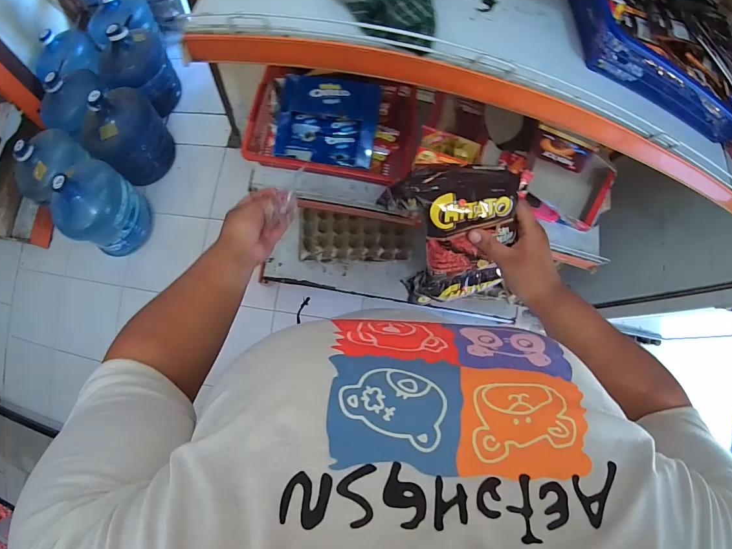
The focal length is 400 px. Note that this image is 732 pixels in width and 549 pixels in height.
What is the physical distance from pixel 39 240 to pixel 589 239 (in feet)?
6.493

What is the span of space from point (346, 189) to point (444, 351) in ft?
2.106

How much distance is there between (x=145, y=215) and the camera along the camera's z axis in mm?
1288

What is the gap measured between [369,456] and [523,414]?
0.091 metres

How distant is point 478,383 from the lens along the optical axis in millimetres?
221

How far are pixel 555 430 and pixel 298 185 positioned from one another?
74.1cm

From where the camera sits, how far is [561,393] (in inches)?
8.51

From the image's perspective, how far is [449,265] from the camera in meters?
0.467

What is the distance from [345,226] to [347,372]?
106.7 centimetres

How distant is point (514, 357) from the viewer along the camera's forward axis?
250 mm

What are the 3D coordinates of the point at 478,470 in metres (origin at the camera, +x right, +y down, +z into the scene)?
(0.060, 0.099, 0.181)

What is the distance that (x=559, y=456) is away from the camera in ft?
0.597

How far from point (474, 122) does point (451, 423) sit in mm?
838

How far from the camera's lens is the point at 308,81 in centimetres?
68.6

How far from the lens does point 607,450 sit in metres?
0.183

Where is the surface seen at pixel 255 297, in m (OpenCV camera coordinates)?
(-0.376, 0.077, 1.315)

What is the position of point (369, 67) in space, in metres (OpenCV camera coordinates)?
(0.006, -0.201, 0.349)

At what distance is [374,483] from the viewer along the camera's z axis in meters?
0.172
